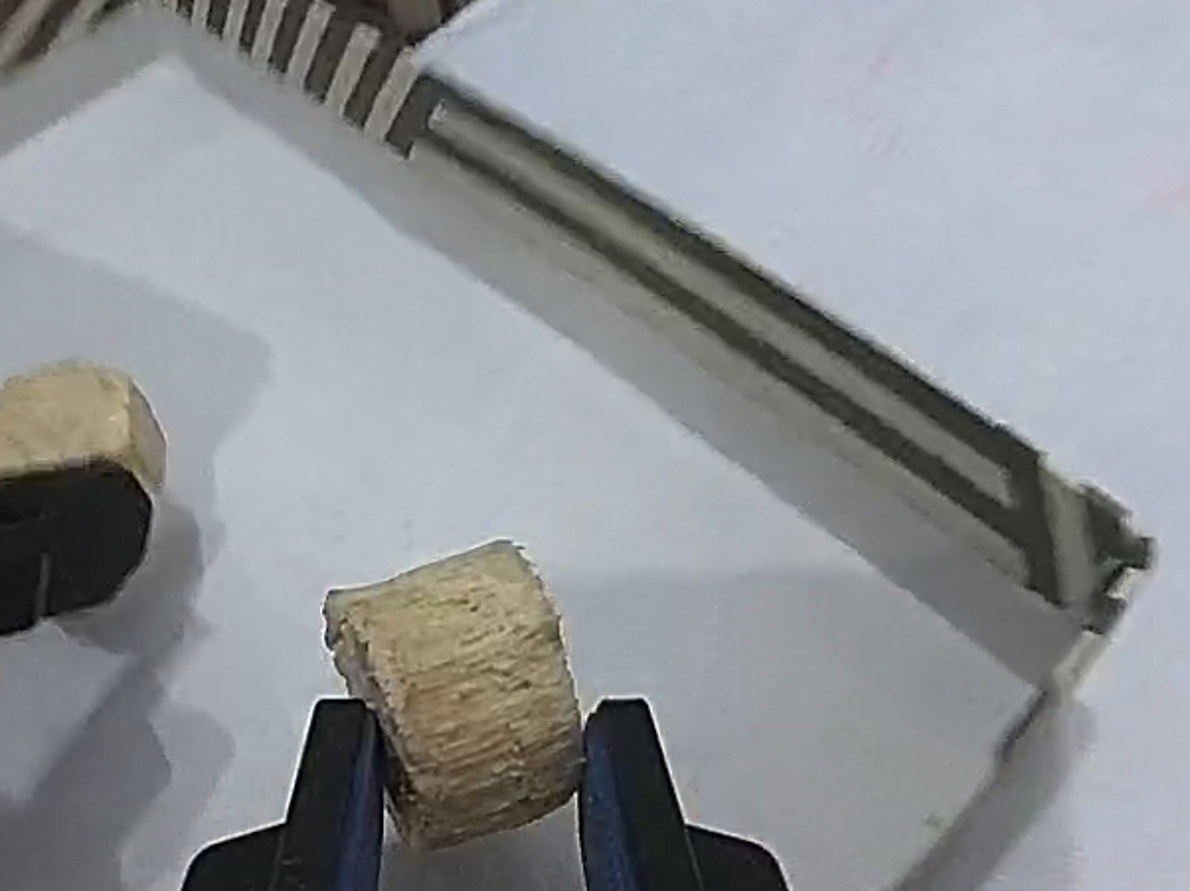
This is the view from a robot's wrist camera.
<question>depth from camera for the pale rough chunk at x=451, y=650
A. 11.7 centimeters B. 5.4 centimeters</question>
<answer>A</answer>
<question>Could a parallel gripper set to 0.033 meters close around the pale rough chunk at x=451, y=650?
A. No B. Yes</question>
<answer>B</answer>
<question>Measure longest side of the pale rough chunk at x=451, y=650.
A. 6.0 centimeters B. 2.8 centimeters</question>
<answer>B</answer>
